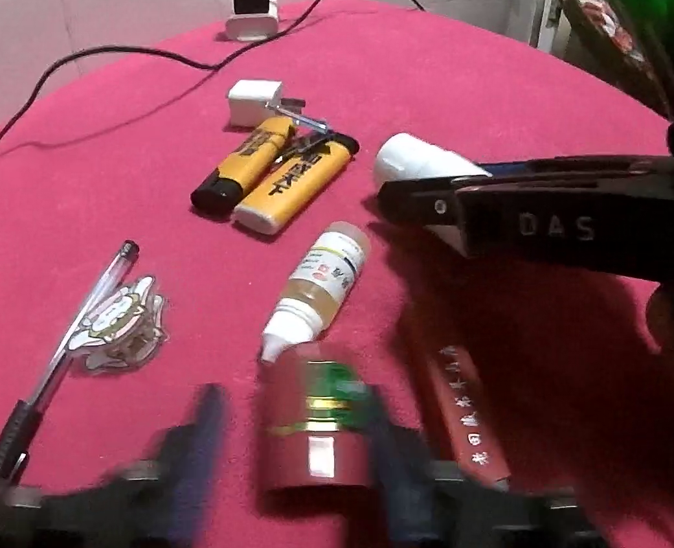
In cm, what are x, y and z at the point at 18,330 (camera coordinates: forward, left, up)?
(12.9, 13.4, -2.2)

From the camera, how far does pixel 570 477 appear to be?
0.360 feet

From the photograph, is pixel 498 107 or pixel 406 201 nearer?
pixel 406 201

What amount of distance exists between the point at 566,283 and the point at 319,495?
0.144 meters

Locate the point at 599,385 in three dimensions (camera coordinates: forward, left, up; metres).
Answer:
(0.134, -0.110, -0.043)

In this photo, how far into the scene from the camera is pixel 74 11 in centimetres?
27.2

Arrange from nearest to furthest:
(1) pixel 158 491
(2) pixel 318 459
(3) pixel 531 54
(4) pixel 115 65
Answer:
(1) pixel 158 491
(2) pixel 318 459
(4) pixel 115 65
(3) pixel 531 54

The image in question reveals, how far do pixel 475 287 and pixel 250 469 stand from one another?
0.113 m

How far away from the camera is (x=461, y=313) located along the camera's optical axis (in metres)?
0.152

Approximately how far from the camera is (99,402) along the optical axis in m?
0.115

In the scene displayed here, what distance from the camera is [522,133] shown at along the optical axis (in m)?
0.261

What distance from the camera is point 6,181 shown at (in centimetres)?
20.0

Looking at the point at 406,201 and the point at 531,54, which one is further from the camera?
the point at 531,54

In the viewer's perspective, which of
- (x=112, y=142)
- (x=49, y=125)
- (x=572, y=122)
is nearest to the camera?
(x=112, y=142)

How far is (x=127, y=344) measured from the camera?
0.393ft

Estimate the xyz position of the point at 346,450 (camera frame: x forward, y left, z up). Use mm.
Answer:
(90, -3, -42)

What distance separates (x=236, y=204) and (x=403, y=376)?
0.346 ft

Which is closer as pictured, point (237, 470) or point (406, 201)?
point (237, 470)

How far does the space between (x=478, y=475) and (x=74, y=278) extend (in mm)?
175

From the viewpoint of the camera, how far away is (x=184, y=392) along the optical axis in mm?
122

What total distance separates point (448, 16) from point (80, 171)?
3.533 ft

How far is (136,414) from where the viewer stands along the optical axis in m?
0.114

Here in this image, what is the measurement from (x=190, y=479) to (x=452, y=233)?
122mm
